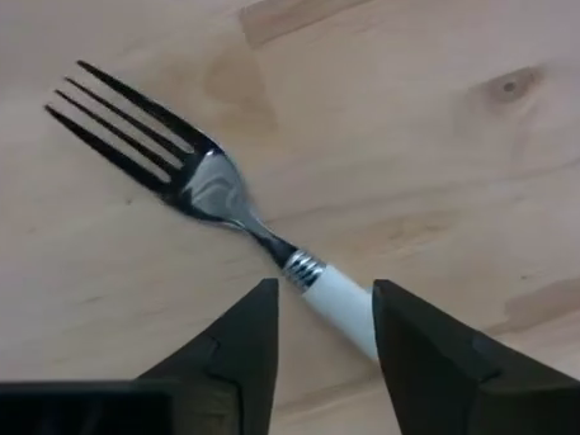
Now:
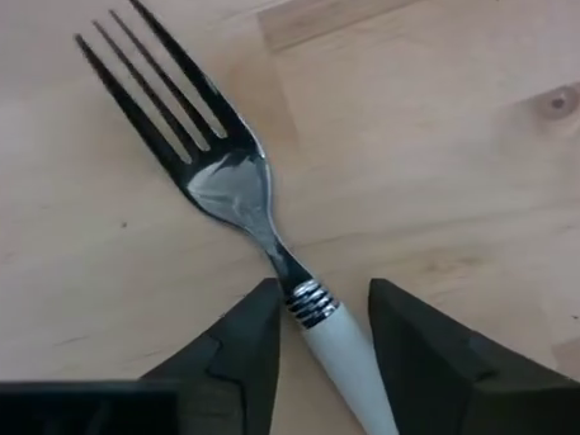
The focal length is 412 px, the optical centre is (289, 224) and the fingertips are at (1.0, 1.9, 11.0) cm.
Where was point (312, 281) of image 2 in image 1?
[299, 251]
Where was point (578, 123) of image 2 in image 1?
[527, 105]
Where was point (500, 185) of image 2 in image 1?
[458, 161]
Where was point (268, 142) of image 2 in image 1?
[249, 128]
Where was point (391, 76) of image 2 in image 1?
[360, 64]
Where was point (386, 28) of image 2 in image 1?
[356, 21]
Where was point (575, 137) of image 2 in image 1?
[525, 118]
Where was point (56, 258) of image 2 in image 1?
[70, 233]
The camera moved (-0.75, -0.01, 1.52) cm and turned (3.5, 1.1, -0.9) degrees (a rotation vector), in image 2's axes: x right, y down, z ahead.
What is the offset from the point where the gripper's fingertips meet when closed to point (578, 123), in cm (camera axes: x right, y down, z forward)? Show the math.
In image 1: (527, 105)
Lens distortion: small
Corrected for the turn = (527, 105) rotated by (-3.5, -1.1, 0.9) degrees = (515, 137)
Disparity in x = 515 - 578 = -63 px
Pixels from centre = 515 - 289 = 226 px
Depth = (focal length · move right - pixels from centre · move ahead) / disparity = (412 · (-0.75) - 226 · 1.52) / (-63) = (-309 - 343.52) / (-63) = -652.52 / (-63) = 10.4 cm
Right of the camera = (x - centre x) · depth / focal length = (578 - 289) · 10.4 / 412 = 7.3 cm
Down from the camera = (y - centre y) · depth / focal length = (123 - 224) · 10.4 / 412 = -2.5 cm
From the fingertips = (right, down, depth) - fingertips = (7.3, -2.5, 10.4) - (1.0, 1.9, 11.0) = (6.3, -4.4, -0.6) cm
Is that point where the fingertips would close? no
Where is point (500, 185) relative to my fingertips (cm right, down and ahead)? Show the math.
In image 1: (458, 161)
Lens distortion: small
Corrected for the turn = (458, 161) rotated by (-3.5, -1.1, 0.9) degrees = (448, 189)
Disparity in x = 448 - 500 = -52 px
Pixels from centre = 448 - 289 = 159 px
Depth = (focal length · move right - pixels from centre · move ahead) / disparity = (412 · (-0.75) - 159 · 1.52) / (-52) = (-309 - 241.68) / (-52) = -550.68 / (-52) = 10.6 cm
Right of the camera = (x - centre x) · depth / focal length = (500 - 289) · 10.6 / 412 = 5.4 cm
Down from the camera = (y - centre y) · depth / focal length = (185 - 224) · 10.6 / 412 = -1.0 cm
From the fingertips = (right, down, depth) - fingertips = (5.4, -1.0, 10.6) - (1.0, 1.9, 11.0) = (4.4, -2.9, -0.4) cm
Is that point where the fingertips would close? no
